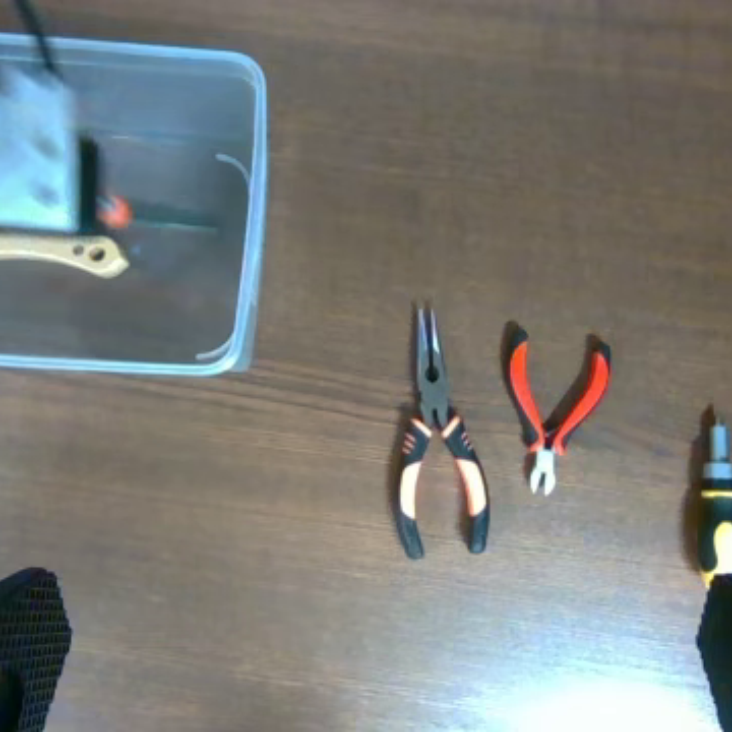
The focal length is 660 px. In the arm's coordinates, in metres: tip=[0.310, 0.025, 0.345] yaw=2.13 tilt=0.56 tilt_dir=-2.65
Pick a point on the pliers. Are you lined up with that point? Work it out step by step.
Pliers: at (440, 417)
Spot straight below the gripper: (361, 486)
Offset right in the image ≈ 0.052 m
Offset up in the image ≈ 0.046 m
Image right, in the arm's axes = (cos(yaw), sin(yaw)) = (cos(2.13), sin(2.13)) = (-0.531, 0.848)
Image up, in the arm's axes = (-sin(yaw), cos(yaw)) = (-0.848, -0.531)
Move = offset right * image right + offset up * image up = 0.052 * (-0.531, 0.848) + 0.046 * (-0.848, -0.531) = (-0.067, 0.020) m
Target = tip + move = (0.310, 0.025) + (-0.067, 0.020) = (0.243, 0.045) m
Length of the move = sqrt((-0.067)^2 + 0.020^2) = 0.070 m
Lined up (within 0.02 m)? 0.070 >= 0.02, so no
